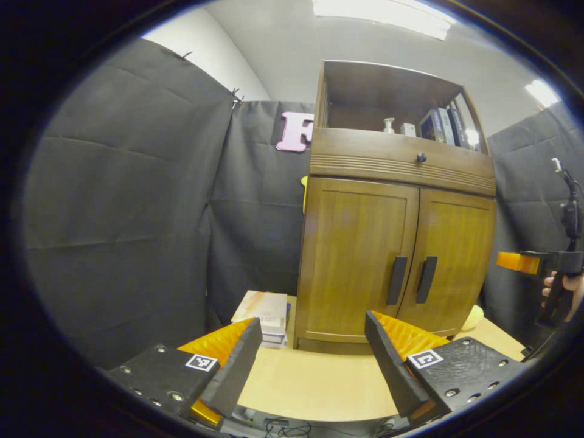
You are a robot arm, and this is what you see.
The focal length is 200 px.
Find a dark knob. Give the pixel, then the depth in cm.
<421, 157>, 42.1 cm
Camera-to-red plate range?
I'd need a view that shows the red plate, and this one doesn't.
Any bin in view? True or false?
False.
